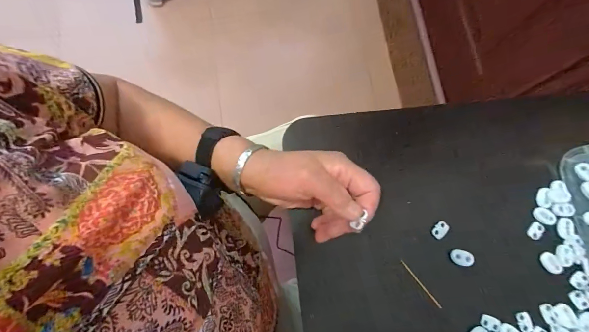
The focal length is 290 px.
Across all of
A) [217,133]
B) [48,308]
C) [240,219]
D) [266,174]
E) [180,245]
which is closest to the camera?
[48,308]

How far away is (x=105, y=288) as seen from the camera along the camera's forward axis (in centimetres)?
16.6

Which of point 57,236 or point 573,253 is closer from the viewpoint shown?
point 57,236

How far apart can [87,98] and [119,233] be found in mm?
141

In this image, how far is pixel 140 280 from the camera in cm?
18.7

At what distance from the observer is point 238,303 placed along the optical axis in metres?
0.286

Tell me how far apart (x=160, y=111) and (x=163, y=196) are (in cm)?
14.4

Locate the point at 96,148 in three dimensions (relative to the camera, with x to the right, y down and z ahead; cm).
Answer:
(-14.7, -1.3, 21.3)

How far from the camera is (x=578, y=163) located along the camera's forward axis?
12.27 inches

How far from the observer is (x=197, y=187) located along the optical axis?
0.272 m

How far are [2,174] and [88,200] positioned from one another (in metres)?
0.043

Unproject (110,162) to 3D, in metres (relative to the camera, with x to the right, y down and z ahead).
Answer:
(-0.131, -0.002, 0.206)

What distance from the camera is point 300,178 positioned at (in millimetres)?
237

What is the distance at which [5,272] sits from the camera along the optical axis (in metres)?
0.147

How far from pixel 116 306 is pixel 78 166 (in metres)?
0.093

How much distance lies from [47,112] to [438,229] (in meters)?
0.367

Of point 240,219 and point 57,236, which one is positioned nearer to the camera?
point 57,236

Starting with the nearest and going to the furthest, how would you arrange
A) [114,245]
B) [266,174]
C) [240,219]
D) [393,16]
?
[114,245]
[266,174]
[240,219]
[393,16]

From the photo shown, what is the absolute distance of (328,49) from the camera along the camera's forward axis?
4.544ft

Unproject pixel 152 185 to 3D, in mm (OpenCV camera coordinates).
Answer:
(-106, 15, 216)

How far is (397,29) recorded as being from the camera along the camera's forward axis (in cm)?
122.3
